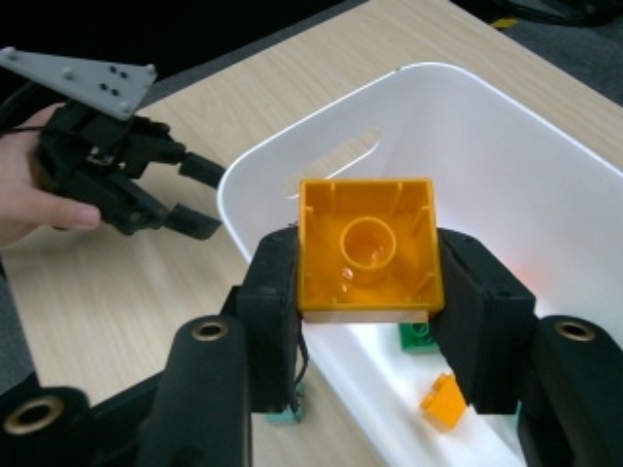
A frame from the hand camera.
Checking: how far is the orange brick at (366,246) from my camera right now? Reply in plain English.
=> It's 11.0 cm away.
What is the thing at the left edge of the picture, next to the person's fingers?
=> It is a black hand-held gripper with a grey plate mounted on top.
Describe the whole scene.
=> A black gripper holds a toy brick above a white plastic bin that has a few other colourful bricks in it. The bin sits on a light wood-look table. On the left, a person's hand is holding another black gripper device with a grey plate on top.
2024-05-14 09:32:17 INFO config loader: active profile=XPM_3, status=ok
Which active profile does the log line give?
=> The active profile is XPM_3.
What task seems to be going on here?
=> Picking up and sorting toy bricks.
